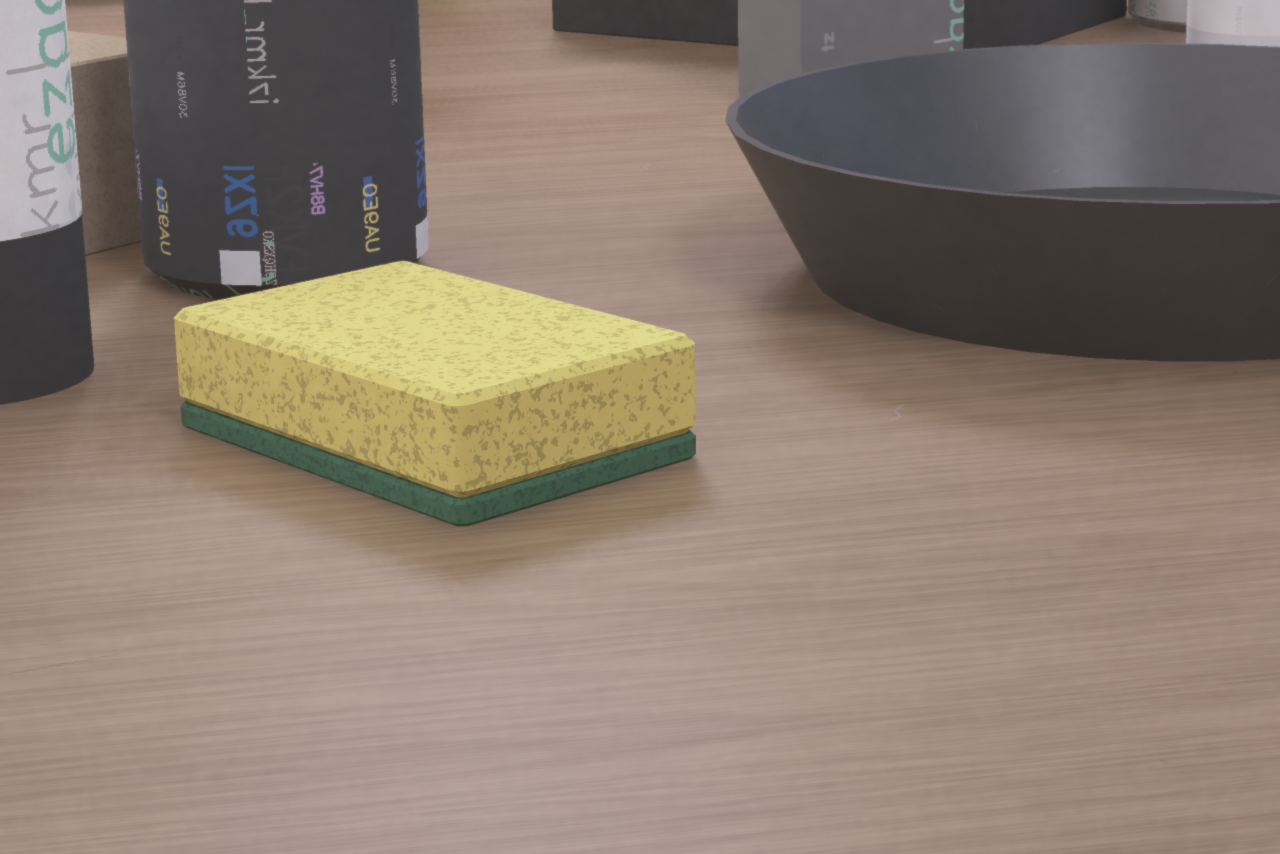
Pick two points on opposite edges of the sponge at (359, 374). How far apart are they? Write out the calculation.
Physical size ≈ 12.3 cm
Edges: (175, 327), (686, 459)
Apparent size = √((686 - 175)² + (459 - 327)²) = 528 px
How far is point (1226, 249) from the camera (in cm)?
64.2
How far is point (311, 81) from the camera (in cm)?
72.3
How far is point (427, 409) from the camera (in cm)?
55.6
